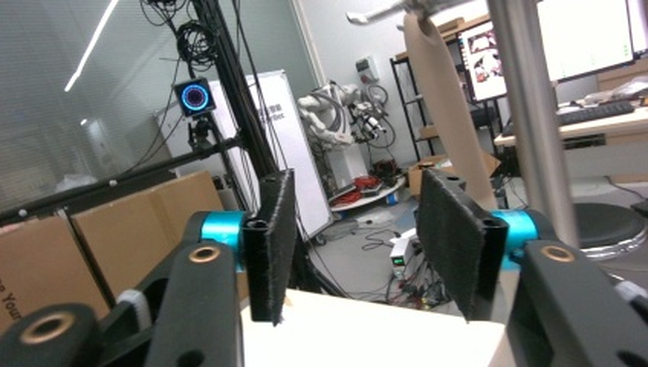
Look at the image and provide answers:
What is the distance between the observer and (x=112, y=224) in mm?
1711

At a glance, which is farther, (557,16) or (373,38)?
(373,38)

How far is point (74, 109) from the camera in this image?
235.5cm

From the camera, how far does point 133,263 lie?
1736 millimetres

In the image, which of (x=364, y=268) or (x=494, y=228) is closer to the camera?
(x=494, y=228)

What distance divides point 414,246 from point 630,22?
50.41 inches

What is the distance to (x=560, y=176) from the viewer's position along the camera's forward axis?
15.8cm

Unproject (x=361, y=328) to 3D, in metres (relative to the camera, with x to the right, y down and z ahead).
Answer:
(0.061, 0.237, 0.541)

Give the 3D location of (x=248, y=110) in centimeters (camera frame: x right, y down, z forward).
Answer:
(-33.3, -32.0, 146.3)

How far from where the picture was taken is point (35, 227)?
5.033ft

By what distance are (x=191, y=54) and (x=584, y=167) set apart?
1.832 meters

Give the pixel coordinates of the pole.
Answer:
(535, 115)

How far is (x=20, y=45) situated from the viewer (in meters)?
2.205

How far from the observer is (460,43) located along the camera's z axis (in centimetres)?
159.2

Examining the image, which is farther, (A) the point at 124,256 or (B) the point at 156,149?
(B) the point at 156,149

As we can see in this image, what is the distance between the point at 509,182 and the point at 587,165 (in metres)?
0.992

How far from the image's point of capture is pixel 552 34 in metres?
1.334

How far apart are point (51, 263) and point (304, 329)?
5.195ft
